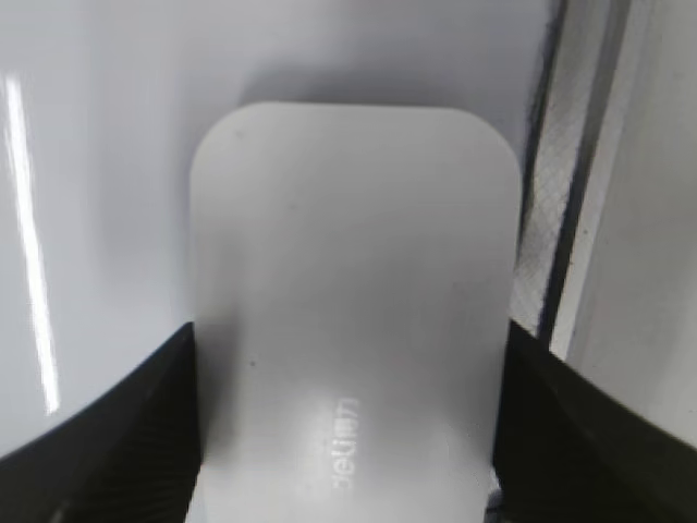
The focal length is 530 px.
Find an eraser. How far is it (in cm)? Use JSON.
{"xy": [349, 241], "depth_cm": 9.8}
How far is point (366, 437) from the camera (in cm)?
10.5
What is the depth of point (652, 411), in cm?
15.4
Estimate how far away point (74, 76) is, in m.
0.13
